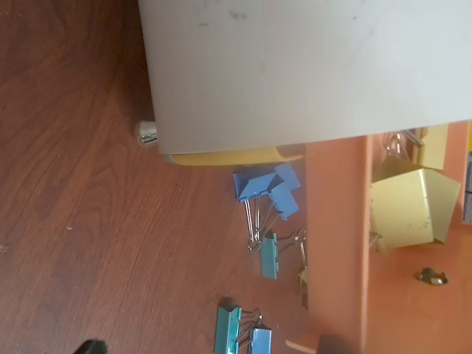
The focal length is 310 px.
Operator: To push the blue clip at <262, 335> away from the gripper, which side of it should your hand go on, left or right, as seen from the camera?
Robot: Left
Operator: Is the blue clip at <262, 335> inside a full-height crop that spans from the image's right edge to the gripper?
Robot: Yes
